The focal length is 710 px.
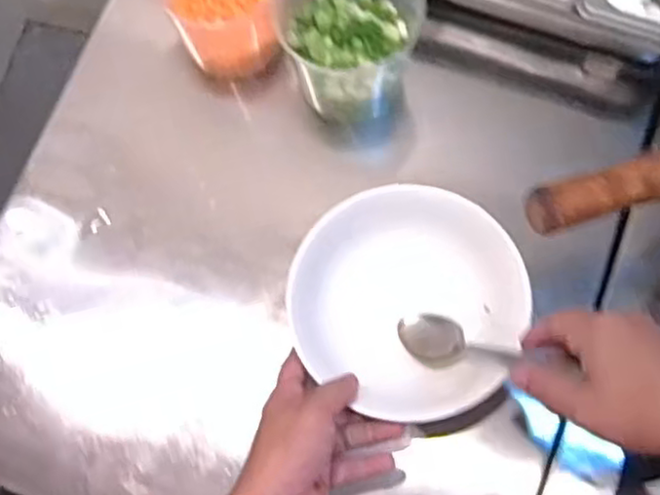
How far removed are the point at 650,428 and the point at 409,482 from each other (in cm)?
23.7

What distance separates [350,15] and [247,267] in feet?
0.75

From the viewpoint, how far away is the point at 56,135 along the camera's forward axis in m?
0.63

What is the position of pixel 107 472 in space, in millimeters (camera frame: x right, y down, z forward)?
(-177, 180, 553)

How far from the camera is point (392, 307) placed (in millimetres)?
557

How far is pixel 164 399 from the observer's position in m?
0.57

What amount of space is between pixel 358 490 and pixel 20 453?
0.27 meters

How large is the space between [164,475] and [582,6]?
50.9 cm

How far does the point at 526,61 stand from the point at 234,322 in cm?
35.1

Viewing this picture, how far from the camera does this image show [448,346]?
53.0 centimetres

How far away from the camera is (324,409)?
18.07 inches

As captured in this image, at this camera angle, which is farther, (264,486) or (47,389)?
(47,389)

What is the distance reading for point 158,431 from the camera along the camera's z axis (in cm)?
56.2

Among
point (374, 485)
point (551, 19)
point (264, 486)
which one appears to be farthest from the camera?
point (551, 19)

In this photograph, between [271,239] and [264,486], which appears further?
[271,239]

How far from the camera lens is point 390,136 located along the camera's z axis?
0.67 metres

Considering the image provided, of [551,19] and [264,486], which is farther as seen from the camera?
[551,19]

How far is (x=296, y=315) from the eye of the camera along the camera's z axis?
52.3 centimetres

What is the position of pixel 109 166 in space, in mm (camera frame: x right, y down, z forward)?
(-191, -68, 628)

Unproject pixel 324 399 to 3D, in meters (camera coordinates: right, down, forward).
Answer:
(-0.004, 0.103, 0.466)

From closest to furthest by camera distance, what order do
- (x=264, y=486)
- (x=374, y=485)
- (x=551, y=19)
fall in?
(x=264, y=486)
(x=374, y=485)
(x=551, y=19)

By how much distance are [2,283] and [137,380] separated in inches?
5.66

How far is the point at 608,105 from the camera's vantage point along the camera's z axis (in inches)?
25.01
